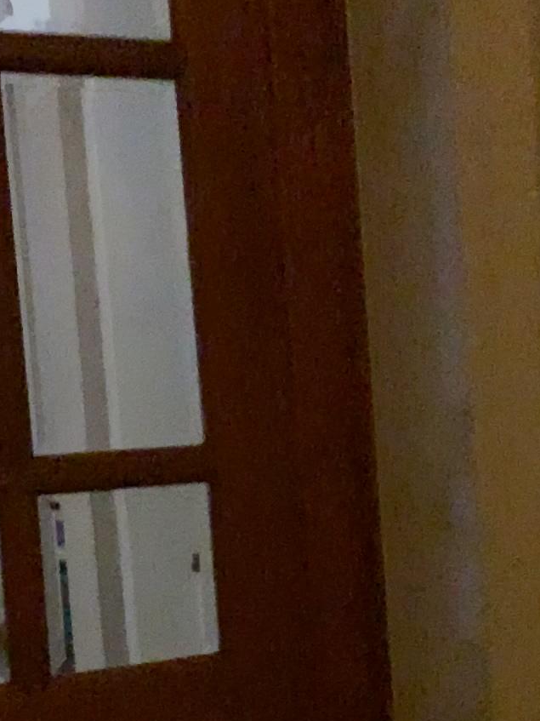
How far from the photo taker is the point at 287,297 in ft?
8.00

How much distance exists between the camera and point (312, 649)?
2.41 m

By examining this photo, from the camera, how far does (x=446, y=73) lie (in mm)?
2228

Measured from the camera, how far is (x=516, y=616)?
2150 mm

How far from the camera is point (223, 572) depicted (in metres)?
2.37

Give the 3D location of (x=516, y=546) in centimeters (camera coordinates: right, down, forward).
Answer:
(40, 30, 216)

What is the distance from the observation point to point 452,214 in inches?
87.9

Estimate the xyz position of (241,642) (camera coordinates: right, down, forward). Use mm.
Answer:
(-49, 499, 2377)

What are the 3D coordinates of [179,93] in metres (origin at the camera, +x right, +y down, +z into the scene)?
(-0.16, -0.47, 2.45)

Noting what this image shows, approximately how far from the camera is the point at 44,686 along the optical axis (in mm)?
2249

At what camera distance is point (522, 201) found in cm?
220

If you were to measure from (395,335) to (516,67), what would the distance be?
1.58 ft

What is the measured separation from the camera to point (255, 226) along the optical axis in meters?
2.43
